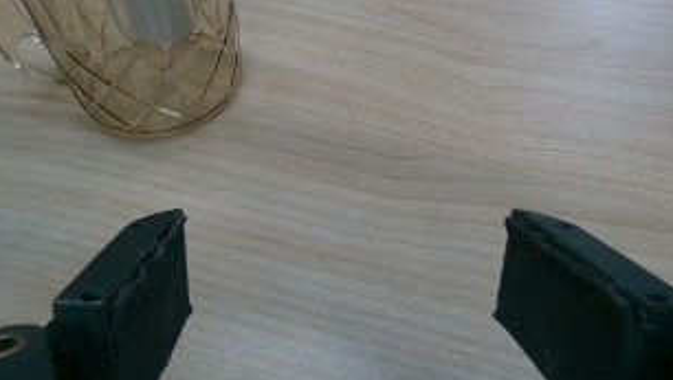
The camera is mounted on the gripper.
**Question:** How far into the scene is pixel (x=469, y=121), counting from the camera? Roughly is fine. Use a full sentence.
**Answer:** Seen from the camera, pixel (x=469, y=121) lies at a depth of 20 centimeters.

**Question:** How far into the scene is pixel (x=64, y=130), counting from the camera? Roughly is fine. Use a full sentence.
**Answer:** Seen from the camera, pixel (x=64, y=130) lies at a depth of 19 centimeters.

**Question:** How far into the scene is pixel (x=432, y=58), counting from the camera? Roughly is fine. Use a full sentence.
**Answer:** Seen from the camera, pixel (x=432, y=58) lies at a depth of 22 centimeters.

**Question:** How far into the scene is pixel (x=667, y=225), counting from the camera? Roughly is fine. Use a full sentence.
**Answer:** Seen from the camera, pixel (x=667, y=225) lies at a depth of 17 centimeters.

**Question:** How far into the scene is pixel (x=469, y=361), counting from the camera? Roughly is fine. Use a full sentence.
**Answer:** Seen from the camera, pixel (x=469, y=361) lies at a depth of 14 centimeters.

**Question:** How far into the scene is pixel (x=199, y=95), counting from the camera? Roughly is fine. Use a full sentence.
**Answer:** Seen from the camera, pixel (x=199, y=95) lies at a depth of 18 centimeters.

